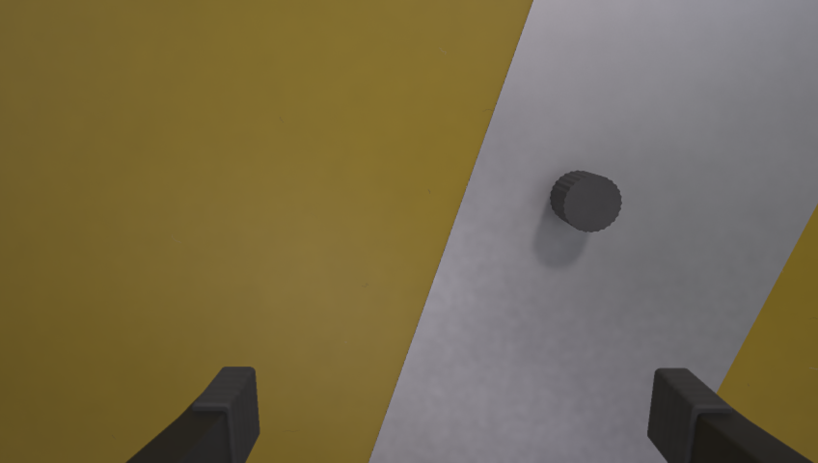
Along where the gripper points, the separation between its tips and the cap @ (586,201) is 18.1 cm.
Along where the gripper points, the separation between its tips and the spot at (598,70) is 20.9 cm.
Along where the gripper points, the separation between its tips and the spot at (299,276) is 21.4 cm.
Along where the gripper points, the separation between its tips and the spot at (743,66) is 20.9 cm.
Measured left/right from the fingertips, the cap @ (586,201) sits 9.5 cm right.
